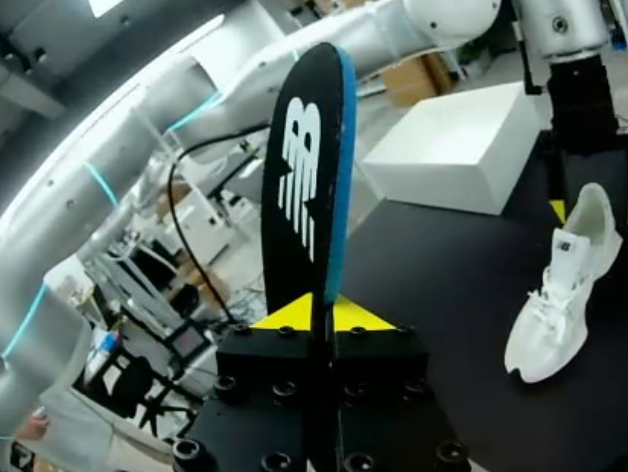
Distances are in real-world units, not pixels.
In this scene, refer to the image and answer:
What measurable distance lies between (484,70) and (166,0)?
4.600 m

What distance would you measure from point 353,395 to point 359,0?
3924 millimetres

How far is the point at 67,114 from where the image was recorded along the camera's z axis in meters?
3.460

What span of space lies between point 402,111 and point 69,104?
4.706 metres

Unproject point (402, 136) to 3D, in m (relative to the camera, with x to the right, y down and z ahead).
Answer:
(0.234, -0.260, 0.801)

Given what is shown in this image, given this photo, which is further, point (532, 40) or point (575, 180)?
point (575, 180)

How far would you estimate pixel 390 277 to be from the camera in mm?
683

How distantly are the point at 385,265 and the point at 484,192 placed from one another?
274 mm

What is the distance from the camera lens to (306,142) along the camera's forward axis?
132mm

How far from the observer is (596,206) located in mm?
333

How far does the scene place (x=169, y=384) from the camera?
165.2 cm

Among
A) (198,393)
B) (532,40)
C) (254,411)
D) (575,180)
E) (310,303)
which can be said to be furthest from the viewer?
(198,393)

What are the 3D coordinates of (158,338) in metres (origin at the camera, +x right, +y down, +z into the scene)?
(-1.061, 0.747, 1.979)

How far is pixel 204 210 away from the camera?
376.8 cm

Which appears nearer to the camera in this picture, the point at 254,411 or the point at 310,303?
the point at 254,411

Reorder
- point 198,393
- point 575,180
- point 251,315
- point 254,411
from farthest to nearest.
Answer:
point 251,315, point 198,393, point 575,180, point 254,411

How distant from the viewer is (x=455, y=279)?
0.559 meters

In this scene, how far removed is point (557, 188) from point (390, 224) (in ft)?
1.717

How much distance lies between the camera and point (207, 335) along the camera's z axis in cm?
184.2

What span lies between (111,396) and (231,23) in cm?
501.3

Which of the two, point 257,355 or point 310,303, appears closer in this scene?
point 257,355

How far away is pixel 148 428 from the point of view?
1.932m

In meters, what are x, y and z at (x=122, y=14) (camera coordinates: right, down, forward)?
(-2.710, -2.866, 3.051)
